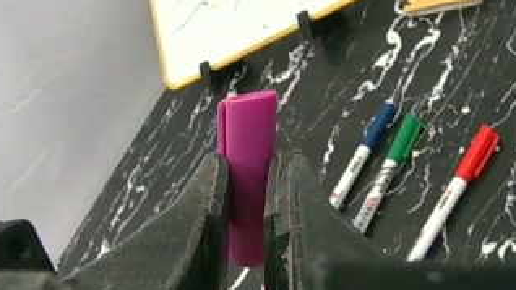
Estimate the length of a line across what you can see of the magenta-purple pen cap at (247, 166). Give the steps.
Actual size: about 4.1 cm
Opposite edges: (247, 94), (247, 266)
Size in pixels = 266 - 94 = 172 px
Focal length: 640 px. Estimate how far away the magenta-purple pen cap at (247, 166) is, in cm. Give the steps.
Depth = focal length * actual size / size in pixels = 640 * 4.1 / 172 = 15.3 cm
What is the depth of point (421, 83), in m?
0.522
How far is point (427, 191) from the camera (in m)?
0.445
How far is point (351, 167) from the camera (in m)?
0.502
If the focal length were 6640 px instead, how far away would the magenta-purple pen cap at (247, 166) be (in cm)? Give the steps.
Depth = focal length * actual size / size in pixels = 6640 * 4.1 / 172 = 158.3 cm
